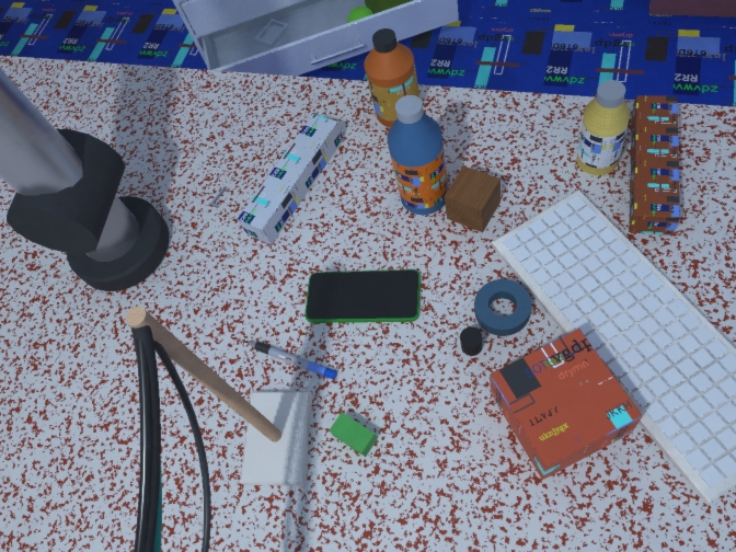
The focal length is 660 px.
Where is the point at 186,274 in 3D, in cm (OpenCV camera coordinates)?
(-24.4, -0.2, 87.8)

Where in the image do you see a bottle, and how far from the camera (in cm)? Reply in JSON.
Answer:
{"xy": [389, 75], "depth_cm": 84.7}

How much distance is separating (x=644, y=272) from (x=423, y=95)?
15.88 inches

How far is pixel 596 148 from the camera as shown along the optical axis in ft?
2.601

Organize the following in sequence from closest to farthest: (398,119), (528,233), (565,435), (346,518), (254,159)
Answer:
(565,435), (346,518), (398,119), (528,233), (254,159)

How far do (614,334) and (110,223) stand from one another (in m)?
0.617

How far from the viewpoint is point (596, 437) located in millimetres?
625

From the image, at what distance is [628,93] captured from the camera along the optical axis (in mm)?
1783

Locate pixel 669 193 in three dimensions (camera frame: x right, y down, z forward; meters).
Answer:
(0.349, -0.096, 0.762)

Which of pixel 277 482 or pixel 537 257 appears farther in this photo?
pixel 537 257

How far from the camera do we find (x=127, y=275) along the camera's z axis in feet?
2.815

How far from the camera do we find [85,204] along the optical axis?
2.481 ft

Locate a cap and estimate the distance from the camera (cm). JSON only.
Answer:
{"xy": [471, 341], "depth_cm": 73.2}

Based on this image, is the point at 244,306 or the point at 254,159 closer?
the point at 244,306

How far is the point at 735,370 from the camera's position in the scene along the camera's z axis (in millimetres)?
680

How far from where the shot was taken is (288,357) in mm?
781

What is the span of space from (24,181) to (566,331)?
0.620 metres

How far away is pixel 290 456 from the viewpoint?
2.363ft

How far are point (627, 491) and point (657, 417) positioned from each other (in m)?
0.080
